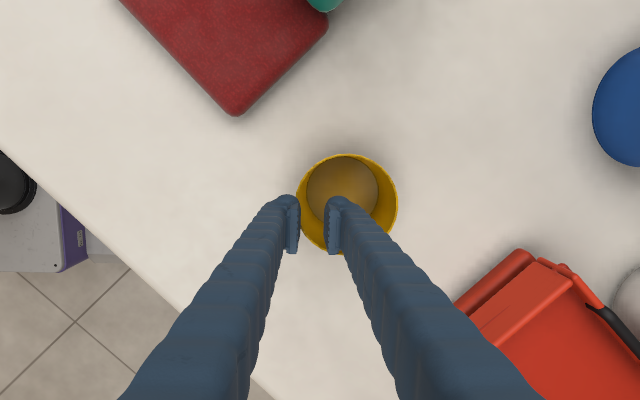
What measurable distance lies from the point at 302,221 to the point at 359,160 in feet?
0.360

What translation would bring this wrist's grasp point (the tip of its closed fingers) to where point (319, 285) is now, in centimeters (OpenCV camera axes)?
(0.6, 8.6, 11.6)

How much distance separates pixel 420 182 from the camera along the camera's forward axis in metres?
0.402

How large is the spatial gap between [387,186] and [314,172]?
0.095m

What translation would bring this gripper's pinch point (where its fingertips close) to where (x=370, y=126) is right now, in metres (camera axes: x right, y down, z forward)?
(0.066, -0.106, 0.087)

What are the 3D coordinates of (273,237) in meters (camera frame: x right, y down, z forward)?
(-0.027, 0.022, 0.198)

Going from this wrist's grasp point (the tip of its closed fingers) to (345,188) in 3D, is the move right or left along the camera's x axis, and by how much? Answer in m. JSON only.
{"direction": "right", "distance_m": 0.037}

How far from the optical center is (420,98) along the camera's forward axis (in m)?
0.386

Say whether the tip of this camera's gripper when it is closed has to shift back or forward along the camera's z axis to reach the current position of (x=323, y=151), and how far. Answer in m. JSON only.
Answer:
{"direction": "forward", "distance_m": 0.090}

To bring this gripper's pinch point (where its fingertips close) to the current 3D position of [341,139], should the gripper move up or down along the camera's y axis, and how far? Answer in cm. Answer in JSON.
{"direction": "up", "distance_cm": 9.1}

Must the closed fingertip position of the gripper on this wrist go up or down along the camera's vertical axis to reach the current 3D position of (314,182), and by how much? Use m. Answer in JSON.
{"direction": "up", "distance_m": 0.041}

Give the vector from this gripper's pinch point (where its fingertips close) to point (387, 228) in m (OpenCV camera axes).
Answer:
(0.071, 0.006, 0.016)

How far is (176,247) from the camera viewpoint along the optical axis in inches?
15.94

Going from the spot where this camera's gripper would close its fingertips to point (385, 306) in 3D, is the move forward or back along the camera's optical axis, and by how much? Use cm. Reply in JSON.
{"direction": "back", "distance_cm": 17.2}

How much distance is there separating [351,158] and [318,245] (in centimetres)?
12.2

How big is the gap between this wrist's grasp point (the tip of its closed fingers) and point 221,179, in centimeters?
14.9

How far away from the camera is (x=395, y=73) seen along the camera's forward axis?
1.248 ft

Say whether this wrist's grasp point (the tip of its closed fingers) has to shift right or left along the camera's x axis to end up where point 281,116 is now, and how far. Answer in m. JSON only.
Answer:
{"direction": "left", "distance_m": 0.037}

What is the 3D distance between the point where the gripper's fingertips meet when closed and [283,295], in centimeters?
15.8

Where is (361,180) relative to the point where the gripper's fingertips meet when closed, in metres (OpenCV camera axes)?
(0.055, -0.043, 0.089)
